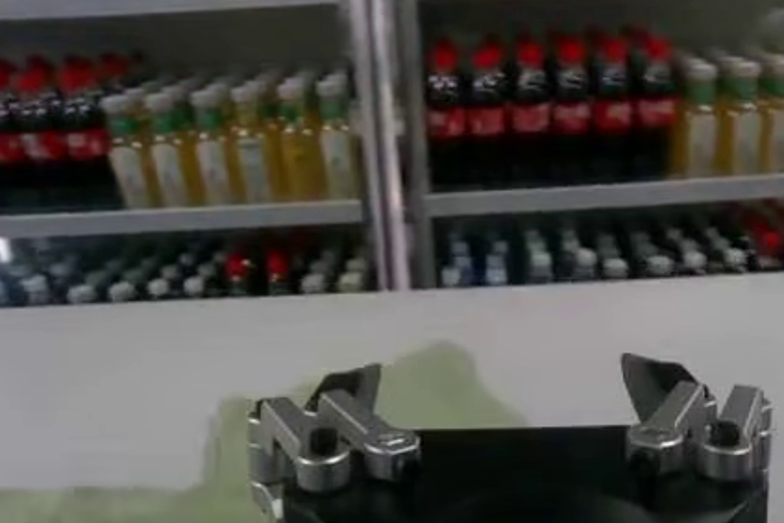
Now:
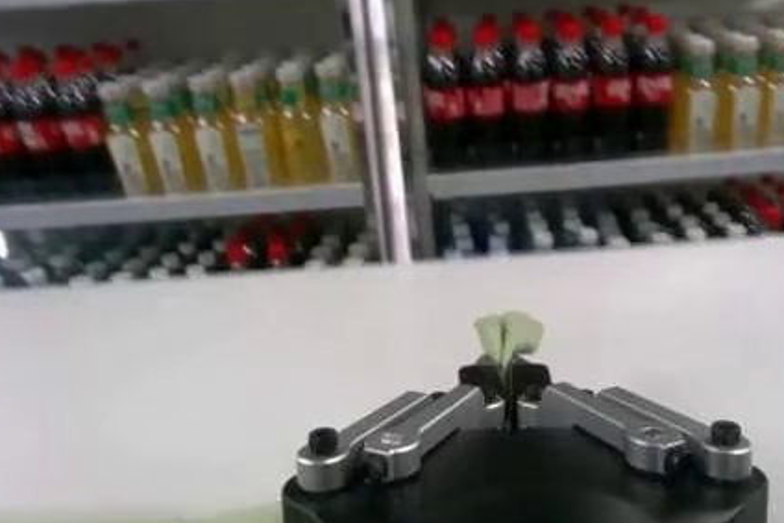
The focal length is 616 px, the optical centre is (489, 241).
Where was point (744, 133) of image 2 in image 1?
[744, 159]
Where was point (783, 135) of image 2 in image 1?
[783, 162]
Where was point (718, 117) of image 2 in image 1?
[718, 142]
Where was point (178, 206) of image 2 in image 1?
[178, 218]
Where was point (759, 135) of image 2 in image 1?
[759, 161]
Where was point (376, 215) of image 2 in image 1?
[375, 231]
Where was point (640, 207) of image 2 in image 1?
[639, 229]
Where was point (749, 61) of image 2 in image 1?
[751, 87]
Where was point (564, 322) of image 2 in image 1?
[551, 355]
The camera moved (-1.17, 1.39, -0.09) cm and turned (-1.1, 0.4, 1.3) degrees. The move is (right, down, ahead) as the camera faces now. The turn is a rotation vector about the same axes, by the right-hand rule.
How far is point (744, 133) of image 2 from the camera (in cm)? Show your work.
Match in image 1: (744, 159)
Lens distortion: small
Without the rotation = (744, 159) rotated by (1.1, -0.4, -1.3) degrees = (738, 141)
Shift in y = 141 - 133 = 8 px, too small to triangulate
Depth by eye: about 106.6 cm
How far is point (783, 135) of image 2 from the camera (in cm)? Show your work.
Match in image 1: (783, 162)
Lens distortion: small
Without the rotation = (783, 162) rotated by (1.1, -0.4, -1.3) degrees = (777, 144)
Shift in y = 144 - 135 = 9 px, too small to triangulate
Depth by eye: about 107.0 cm
